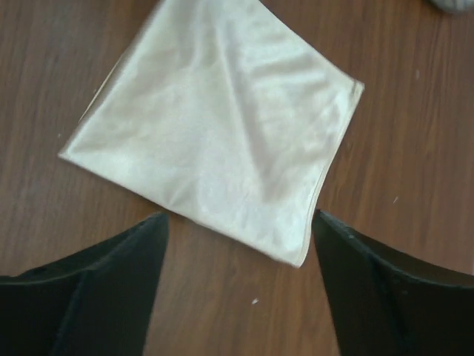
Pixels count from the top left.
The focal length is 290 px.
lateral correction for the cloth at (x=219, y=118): left
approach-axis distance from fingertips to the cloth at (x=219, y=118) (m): 0.16
